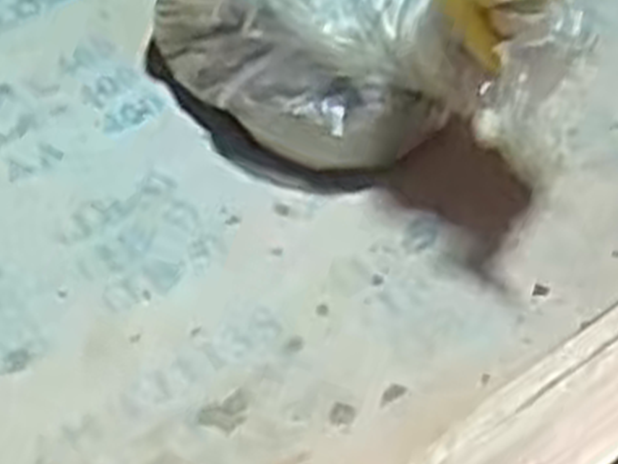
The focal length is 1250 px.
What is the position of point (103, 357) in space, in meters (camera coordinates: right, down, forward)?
(-0.067, 0.041, 0.408)

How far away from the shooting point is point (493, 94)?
15.91 inches

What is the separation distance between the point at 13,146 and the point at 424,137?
0.154 metres

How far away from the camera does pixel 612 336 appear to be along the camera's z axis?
36.0 cm

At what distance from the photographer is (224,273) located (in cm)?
42.7

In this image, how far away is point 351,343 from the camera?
410 millimetres

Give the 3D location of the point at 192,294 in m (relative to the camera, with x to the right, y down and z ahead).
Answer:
(-0.039, 0.021, 0.421)

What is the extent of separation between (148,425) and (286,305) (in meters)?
0.062

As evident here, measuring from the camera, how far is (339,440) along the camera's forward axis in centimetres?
39.0

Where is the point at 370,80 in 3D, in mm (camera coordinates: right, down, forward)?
(21, -53, 432)

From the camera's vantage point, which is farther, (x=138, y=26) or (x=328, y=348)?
(x=138, y=26)

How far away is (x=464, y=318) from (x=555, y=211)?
0.184 ft

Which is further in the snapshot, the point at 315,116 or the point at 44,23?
the point at 44,23

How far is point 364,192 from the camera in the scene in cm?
44.5

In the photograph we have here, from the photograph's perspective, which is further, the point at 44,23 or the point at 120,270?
the point at 44,23

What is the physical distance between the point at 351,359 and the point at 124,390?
0.241 feet

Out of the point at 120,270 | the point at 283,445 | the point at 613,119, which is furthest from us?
the point at 613,119

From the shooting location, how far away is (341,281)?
0.426 meters

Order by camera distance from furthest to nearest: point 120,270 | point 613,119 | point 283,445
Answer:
point 613,119
point 120,270
point 283,445

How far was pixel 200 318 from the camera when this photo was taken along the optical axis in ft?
1.365

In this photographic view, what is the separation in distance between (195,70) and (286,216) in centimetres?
6.9

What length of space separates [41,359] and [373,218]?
123mm

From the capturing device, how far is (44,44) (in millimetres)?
496
